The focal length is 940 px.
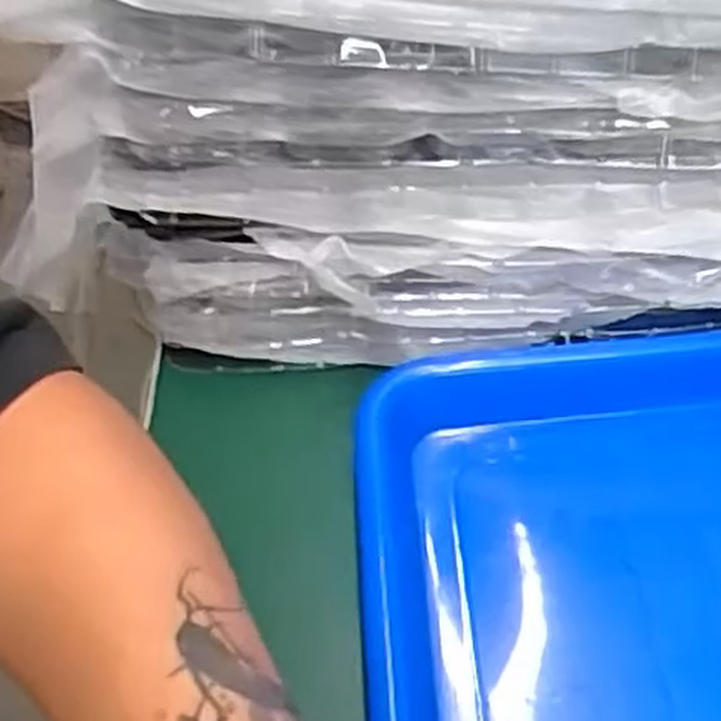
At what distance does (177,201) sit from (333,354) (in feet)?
0.279

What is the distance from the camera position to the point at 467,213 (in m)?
0.347

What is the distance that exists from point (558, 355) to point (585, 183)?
0.220 feet

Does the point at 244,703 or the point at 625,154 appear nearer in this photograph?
the point at 244,703

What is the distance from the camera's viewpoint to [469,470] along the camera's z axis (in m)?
0.375

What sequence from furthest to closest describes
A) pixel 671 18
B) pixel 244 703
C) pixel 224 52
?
pixel 224 52 > pixel 671 18 > pixel 244 703

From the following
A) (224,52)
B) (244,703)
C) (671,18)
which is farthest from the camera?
(224,52)

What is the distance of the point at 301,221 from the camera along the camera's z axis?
344mm

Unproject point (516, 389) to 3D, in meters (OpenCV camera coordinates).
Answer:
(0.061, 0.011, 0.360)

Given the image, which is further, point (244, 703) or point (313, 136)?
point (313, 136)

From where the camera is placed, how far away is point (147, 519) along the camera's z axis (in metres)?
0.282

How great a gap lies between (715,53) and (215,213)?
0.185 m

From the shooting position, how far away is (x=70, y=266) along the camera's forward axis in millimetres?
492

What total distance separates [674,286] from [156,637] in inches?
8.69

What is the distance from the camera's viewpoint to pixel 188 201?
13.82 inches

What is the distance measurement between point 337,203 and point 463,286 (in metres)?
0.057

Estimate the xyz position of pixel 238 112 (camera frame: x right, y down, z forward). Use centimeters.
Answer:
(-4.2, -9.0, 34.4)

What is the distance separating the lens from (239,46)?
32.3 centimetres

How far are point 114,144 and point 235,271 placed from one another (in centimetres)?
6.2

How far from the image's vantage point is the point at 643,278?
13.71 inches

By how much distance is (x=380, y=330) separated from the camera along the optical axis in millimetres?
376

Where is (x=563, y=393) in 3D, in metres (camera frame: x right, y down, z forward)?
(0.080, 0.013, 0.362)
